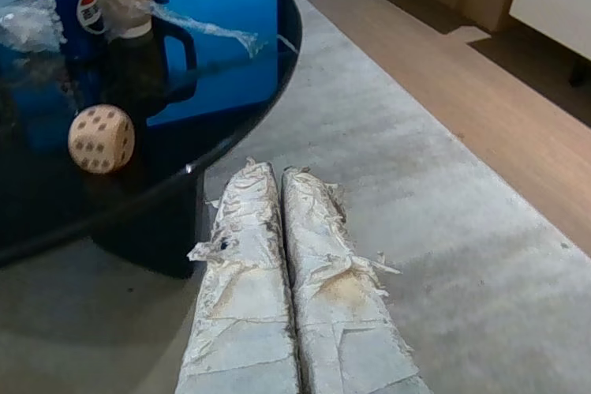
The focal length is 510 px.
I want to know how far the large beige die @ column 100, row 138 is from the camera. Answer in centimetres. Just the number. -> 49.6
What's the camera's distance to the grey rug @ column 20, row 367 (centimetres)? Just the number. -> 83.9
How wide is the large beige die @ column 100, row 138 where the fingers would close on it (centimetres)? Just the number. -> 6.4
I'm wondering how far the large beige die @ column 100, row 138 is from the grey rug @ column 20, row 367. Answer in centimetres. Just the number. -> 52.1
